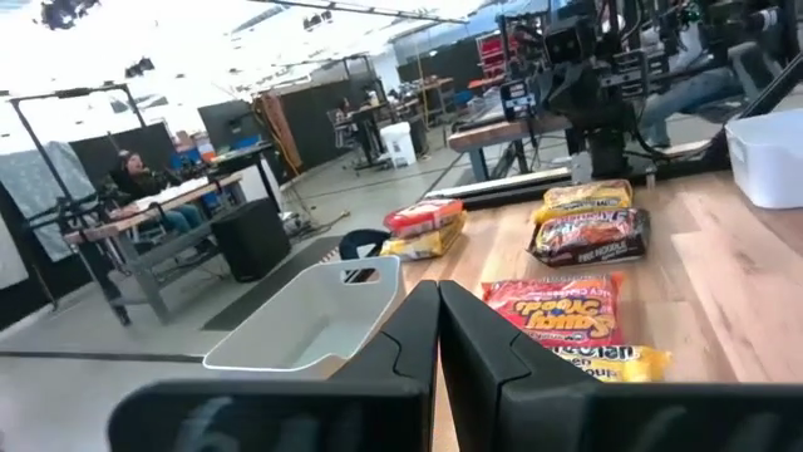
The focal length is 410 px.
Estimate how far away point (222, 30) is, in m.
4.96
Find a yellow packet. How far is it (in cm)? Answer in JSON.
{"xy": [604, 195], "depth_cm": 56.7}
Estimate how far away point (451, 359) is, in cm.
8.7
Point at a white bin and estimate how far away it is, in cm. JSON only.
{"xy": [771, 173], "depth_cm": 45.1}
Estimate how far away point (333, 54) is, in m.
5.46
